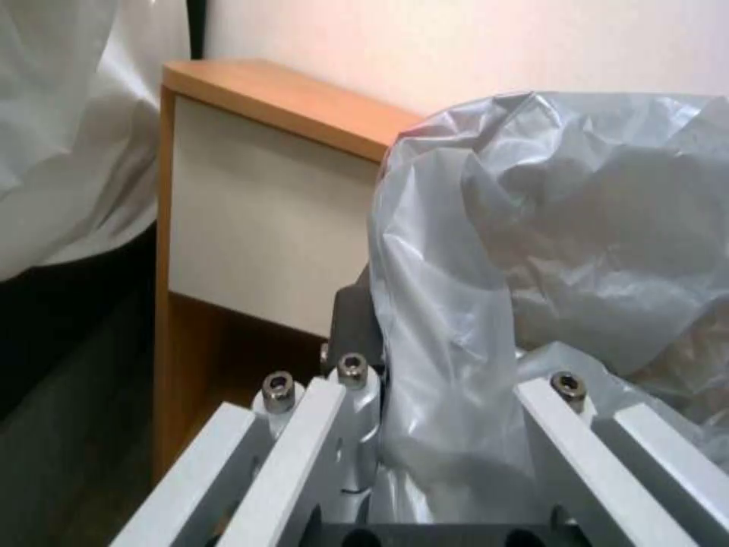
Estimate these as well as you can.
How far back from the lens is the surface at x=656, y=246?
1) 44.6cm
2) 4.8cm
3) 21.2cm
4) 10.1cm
4
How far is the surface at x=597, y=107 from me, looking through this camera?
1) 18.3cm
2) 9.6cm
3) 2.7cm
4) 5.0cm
2
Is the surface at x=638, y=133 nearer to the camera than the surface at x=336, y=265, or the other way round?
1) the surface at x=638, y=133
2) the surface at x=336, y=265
1
